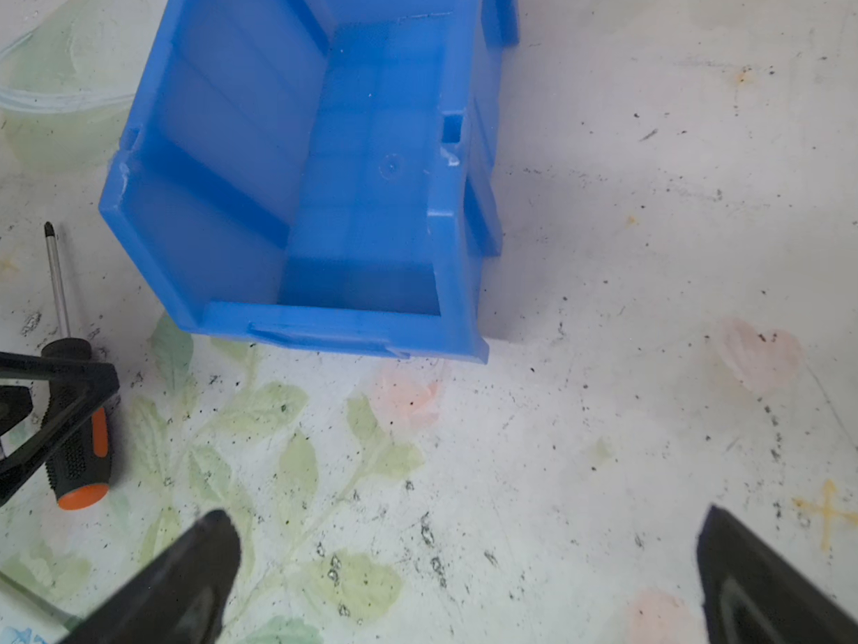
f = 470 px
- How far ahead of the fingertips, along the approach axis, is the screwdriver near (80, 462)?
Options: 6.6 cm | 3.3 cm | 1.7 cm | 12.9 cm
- 12.9 cm
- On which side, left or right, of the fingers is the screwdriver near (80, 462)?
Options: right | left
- left
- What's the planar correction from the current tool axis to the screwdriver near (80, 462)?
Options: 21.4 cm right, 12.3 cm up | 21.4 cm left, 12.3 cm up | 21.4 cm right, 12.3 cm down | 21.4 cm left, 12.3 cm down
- 21.4 cm left, 12.3 cm down
